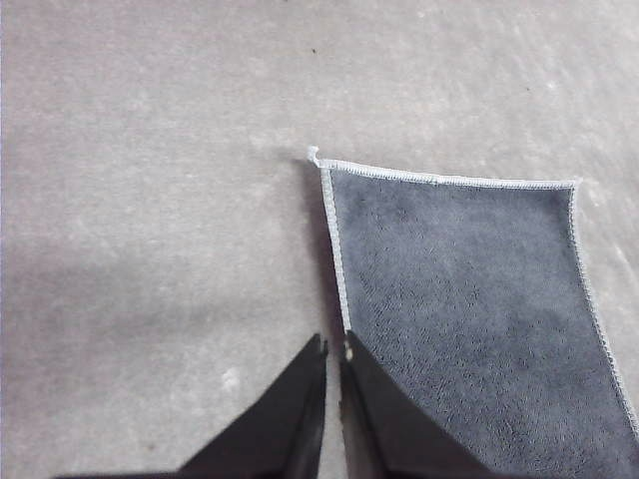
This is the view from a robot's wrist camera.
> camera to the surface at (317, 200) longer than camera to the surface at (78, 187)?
yes
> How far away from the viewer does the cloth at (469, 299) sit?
About 31 cm.
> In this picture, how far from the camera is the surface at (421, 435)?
Its depth is about 8 cm.
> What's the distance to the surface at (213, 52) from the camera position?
It's roughly 29 cm from the lens.
